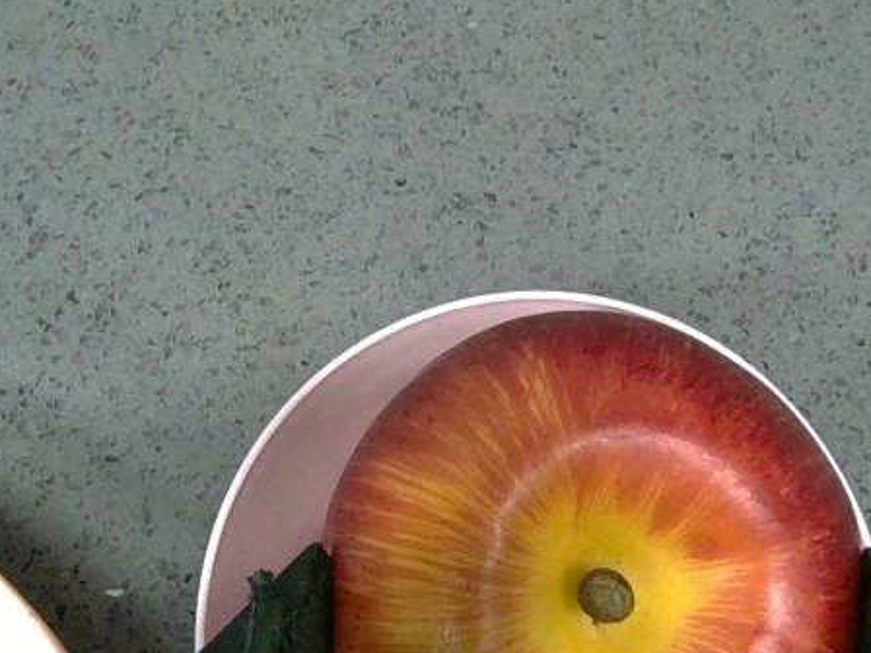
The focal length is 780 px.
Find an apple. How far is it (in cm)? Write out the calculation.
Location: (595, 541)
Edge pixels: (337, 599), (858, 599)
Size in pixels = 858 - 337 = 521 px
Real size ≈ 6.3 cm
Depth = focal length × real size / size in pixels = 780 × 6.3 / 521 = 9.4 cm
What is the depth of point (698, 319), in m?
0.205
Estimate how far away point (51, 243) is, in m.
0.193
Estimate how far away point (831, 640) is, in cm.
9.1
